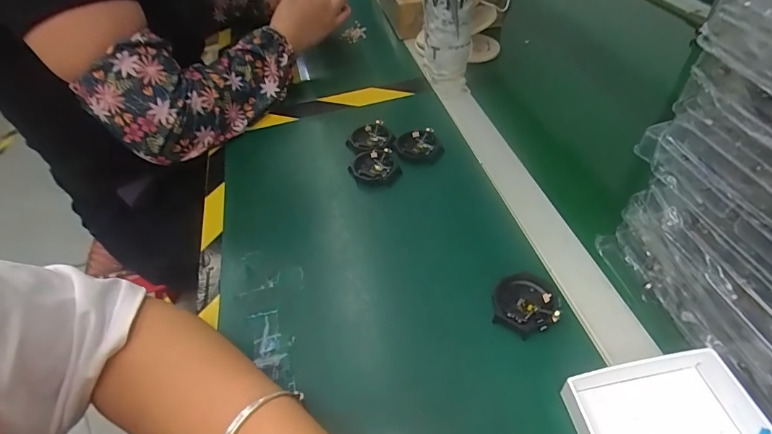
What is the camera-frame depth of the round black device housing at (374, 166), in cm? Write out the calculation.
Opposite edges: (348, 168), (400, 168)
Physical size parallel to the image plane: about 5.9 cm
Size in the image = 400 - 348 = 52 px
Focal length: about 410 px
Depth = focal length * physical size / size in the image = 410 * 5.9 / 52 = 46.5 cm
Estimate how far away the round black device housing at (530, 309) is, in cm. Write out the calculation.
Opposite edges: (492, 304), (560, 305)
Physical size parallel to the image plane: about 5.4 cm
Size in the image = sqrt((560 - 492)^2 + (305 - 304)^2) = 68 px
Depth = focal length * physical size / size in the image = 410 * 5.4 / 68 = 32.6 cm
